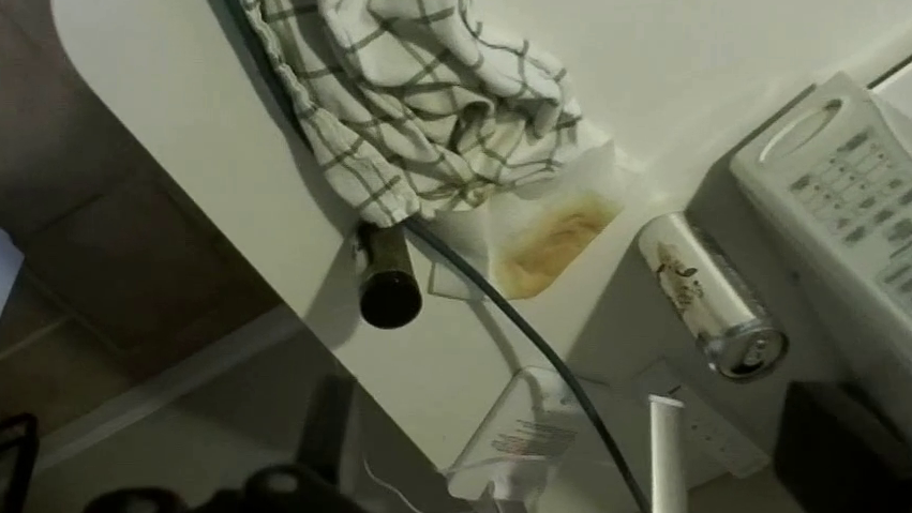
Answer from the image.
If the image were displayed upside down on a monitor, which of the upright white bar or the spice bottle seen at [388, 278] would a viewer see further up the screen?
The upright white bar.
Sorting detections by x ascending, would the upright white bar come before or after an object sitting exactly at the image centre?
After.
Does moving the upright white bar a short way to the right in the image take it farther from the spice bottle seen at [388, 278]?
Yes.
